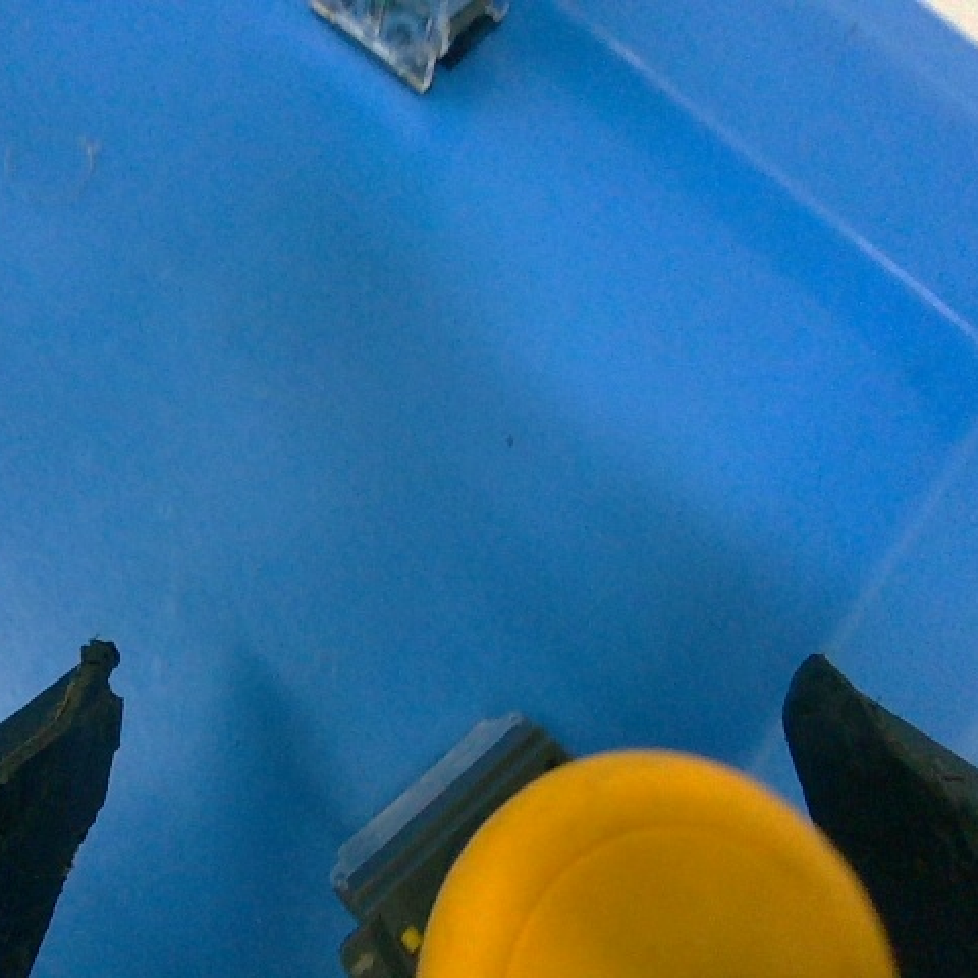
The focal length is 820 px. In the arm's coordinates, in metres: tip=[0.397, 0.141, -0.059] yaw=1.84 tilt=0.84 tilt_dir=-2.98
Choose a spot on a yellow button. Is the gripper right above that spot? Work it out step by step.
Yellow button: at (653, 866)
Where the gripper would land: (405, 713)
Error right in the picture ≈ 0.011 m
Error up in the picture ≈ -0.017 m
Picture right, in the arm's axes = (cos(yaw), sin(yaw)) = (cos(1.84), sin(1.84)) = (-0.266, 0.964)
Picture up, in the arm's axes = (-sin(yaw), cos(yaw)) = (-0.964, -0.266)
Move = error right · picture right + error up · picture up = 0.011 · (-0.266, 0.964) + (-0.017) · (-0.964, -0.266) = (0.013, 0.015) m
New position = tip + move = (0.397, 0.141) + (0.013, 0.015) = (0.410, 0.156) m
Length of the move = √(0.013² + 0.015²) = 0.01985 m
Lined up (within 0.02 m)? 0.01985 < 0.02, so yes
